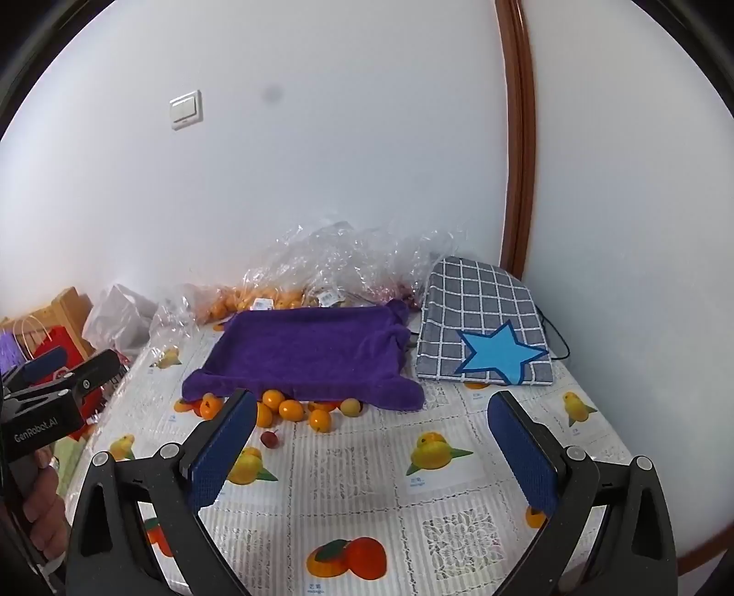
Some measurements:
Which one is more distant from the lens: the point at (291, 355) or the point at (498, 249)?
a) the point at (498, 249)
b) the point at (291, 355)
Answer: a
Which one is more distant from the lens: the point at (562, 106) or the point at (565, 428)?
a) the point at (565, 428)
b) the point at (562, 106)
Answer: b
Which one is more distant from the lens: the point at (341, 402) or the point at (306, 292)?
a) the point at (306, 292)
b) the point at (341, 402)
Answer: a
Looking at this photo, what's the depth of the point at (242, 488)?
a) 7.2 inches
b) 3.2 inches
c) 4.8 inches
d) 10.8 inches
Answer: d
